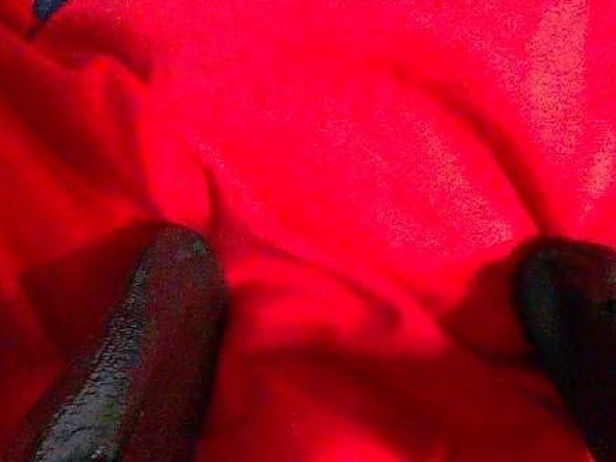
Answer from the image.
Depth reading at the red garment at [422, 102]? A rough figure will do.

That's 98 mm.

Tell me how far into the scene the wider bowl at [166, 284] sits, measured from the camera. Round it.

No wider bowl in view, so I can't say.

